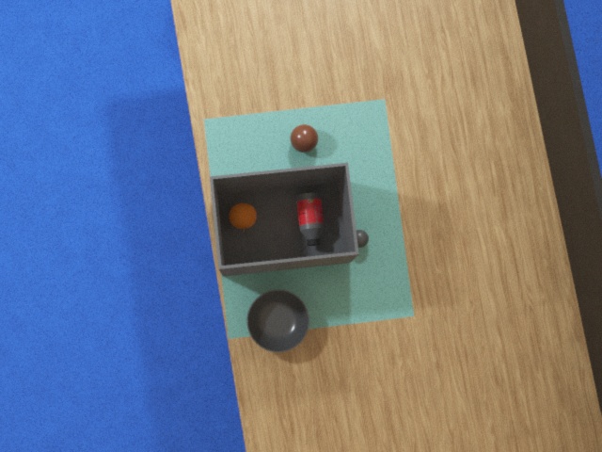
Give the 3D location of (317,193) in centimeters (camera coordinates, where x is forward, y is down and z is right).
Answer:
(229.4, -7.5, 3.8)

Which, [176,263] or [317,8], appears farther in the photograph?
[176,263]

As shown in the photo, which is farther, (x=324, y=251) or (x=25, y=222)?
(x=25, y=222)

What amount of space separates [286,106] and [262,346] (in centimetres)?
57.2

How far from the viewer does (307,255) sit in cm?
232.4

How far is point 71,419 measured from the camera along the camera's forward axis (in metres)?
2.876

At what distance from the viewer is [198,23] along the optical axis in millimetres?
2386

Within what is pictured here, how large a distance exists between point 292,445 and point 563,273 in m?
0.757

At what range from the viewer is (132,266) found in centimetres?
293.7

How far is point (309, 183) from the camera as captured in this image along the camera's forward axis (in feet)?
7.589

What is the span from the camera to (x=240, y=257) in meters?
2.317

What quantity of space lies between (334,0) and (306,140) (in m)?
0.374

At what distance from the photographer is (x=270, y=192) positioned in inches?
92.07

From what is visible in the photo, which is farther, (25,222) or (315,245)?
(25,222)

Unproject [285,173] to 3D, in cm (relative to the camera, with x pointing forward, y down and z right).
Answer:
(215.0, -11.3, -3.4)

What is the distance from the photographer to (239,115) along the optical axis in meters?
2.361

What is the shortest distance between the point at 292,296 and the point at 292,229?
0.534 ft
